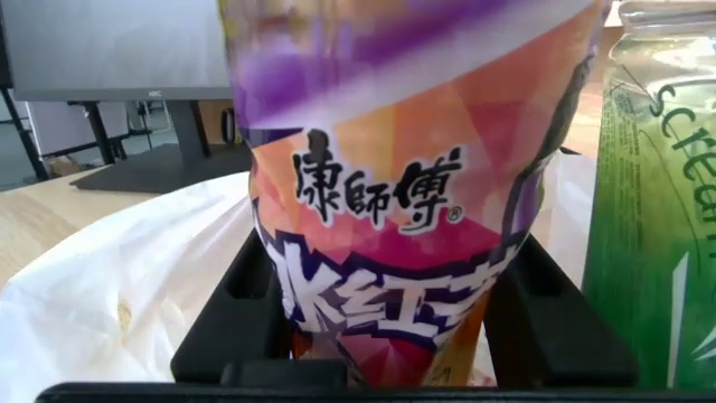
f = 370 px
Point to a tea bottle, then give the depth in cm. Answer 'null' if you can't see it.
414,224, 6.4 cm

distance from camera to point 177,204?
18.2 cm

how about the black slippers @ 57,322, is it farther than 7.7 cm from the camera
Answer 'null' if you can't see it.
null

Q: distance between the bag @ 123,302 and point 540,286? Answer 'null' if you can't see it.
15.7 cm

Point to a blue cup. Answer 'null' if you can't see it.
null

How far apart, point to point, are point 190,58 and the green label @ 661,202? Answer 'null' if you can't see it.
48.1 cm

